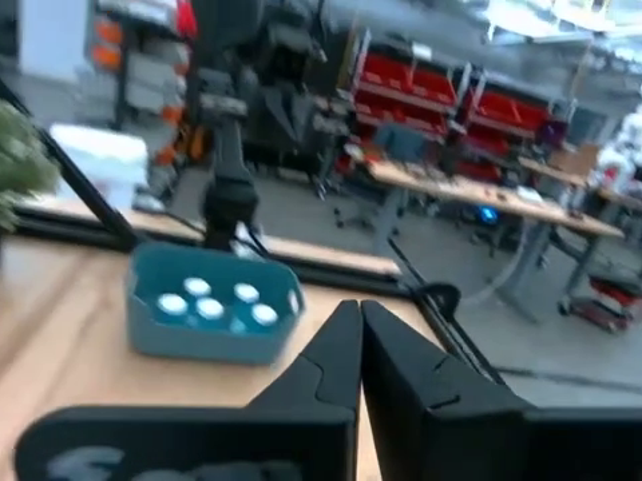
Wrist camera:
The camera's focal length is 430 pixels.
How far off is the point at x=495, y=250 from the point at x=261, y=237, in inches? 150.9 in.
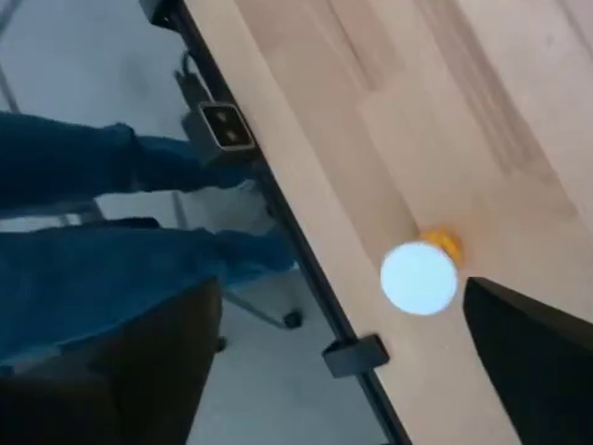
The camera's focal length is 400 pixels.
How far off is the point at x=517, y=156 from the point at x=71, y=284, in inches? 21.1 in.
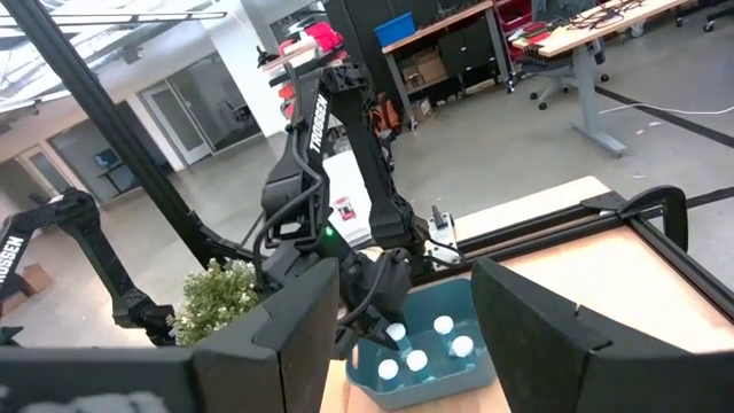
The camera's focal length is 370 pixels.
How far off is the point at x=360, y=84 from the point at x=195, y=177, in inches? 197.0 in.
